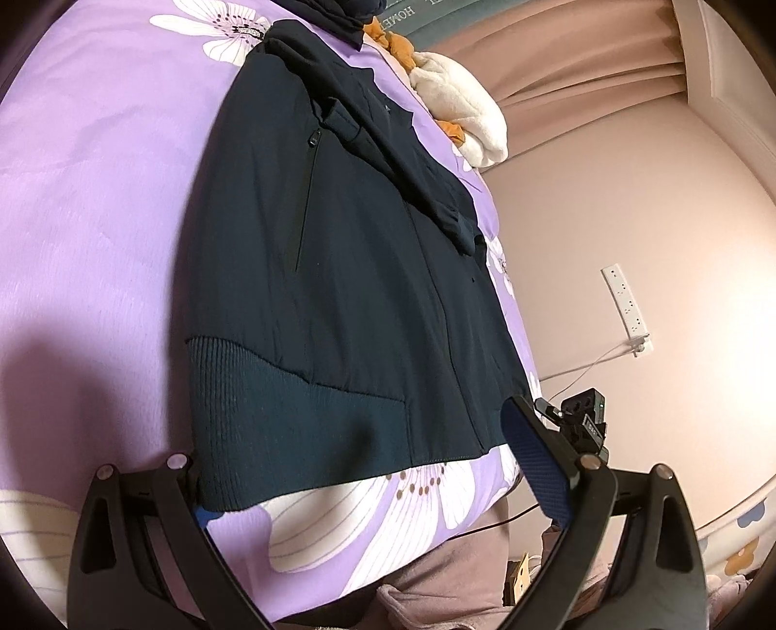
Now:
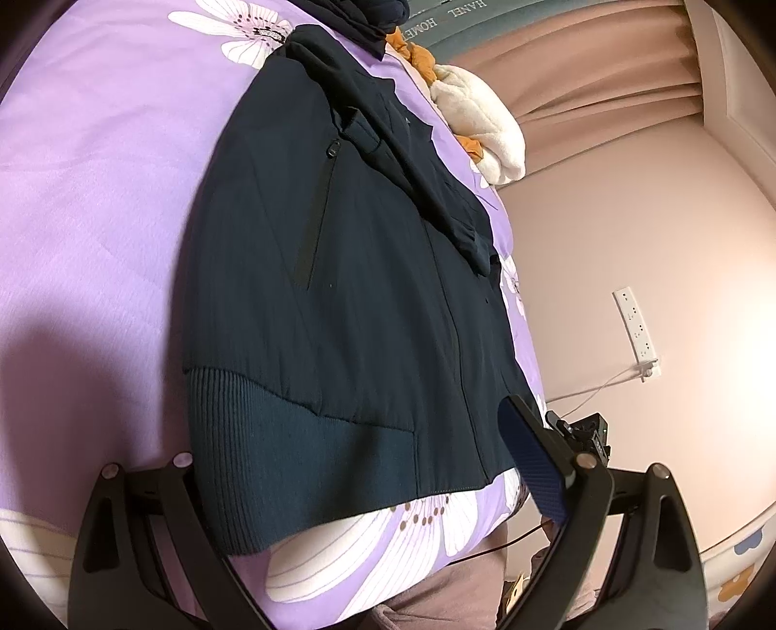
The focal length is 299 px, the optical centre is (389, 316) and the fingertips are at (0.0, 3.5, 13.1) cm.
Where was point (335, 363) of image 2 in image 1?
[324, 336]
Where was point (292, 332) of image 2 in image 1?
[283, 308]
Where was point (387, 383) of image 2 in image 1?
[376, 355]
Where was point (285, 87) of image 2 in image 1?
[267, 82]
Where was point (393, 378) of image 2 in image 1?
[381, 351]
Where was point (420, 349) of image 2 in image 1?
[407, 324]
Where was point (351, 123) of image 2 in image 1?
[331, 113]
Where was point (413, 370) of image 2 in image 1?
[401, 344]
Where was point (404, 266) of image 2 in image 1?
[388, 246]
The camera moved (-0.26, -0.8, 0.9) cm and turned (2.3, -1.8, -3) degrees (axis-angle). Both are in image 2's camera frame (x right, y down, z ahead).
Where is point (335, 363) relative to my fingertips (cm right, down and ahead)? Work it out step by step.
Match in image 1: (324, 336)
Lens distortion: small
Corrected for the turn = (324, 336) rotated by (-2.3, 1.8, 3) degrees = (332, 345)
Parallax in y = 345 - 363 = -18 px
Pixels from centre = 345 - 316 = 29 px
Depth = (focal length · move down - pixels from centre · move ahead) / parallax = (299 · (-0.8) - 29 · 0.9) / (-18) = (-239.2 - 26.1) / (-18) = -265.3 / (-18) = 14.7 cm
Right of the camera = (x - centre x) · depth / focal length = (335 - 389) · 14.7 / 299 = -2.7 cm
Down from the camera = (y - centre y) · depth / focal length = (363 - 316) · 14.7 / 299 = 2.3 cm
From the fingertips = (right, down, depth) - fingertips = (-2.7, 2.3, 14.7) - (0.0, 3.5, 13.1) = (-2.7, -1.2, 1.6) cm
Would closing now pinch that exact spot? no
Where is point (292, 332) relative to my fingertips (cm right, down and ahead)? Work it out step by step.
Match in image 1: (283, 308)
Lens distortion: too large to triangulate
Depth by eye ≈ 12.6 cm
Right of the camera = (x - centre x) · depth / focal length = (292 - 389) · 12.6 / 299 = -4.1 cm
Down from the camera = (y - centre y) · depth / focal length = (332 - 316) · 12.6 / 299 = 0.7 cm
From the fingertips = (right, down, depth) - fingertips = (-4.1, 0.7, 12.6) - (0.0, 3.5, 13.1) = (-4.1, -2.8, -0.5) cm
Would closing now pinch that exact spot? no
